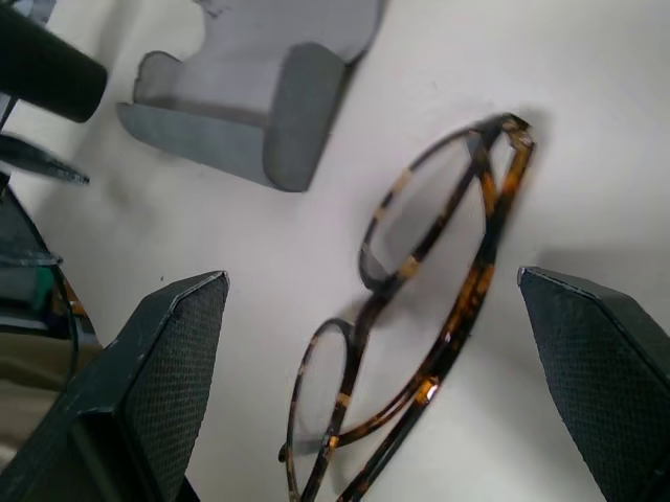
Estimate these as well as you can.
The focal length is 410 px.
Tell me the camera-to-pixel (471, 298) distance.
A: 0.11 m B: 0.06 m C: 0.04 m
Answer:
A
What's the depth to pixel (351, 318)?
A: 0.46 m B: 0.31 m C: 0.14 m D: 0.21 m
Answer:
C
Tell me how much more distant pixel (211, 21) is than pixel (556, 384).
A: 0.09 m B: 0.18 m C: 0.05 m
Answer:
B
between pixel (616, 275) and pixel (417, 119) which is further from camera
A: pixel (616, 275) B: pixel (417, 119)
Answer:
B
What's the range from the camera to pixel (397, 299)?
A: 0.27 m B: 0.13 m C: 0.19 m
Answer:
B
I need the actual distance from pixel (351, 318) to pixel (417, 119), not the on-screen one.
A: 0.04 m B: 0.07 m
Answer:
B
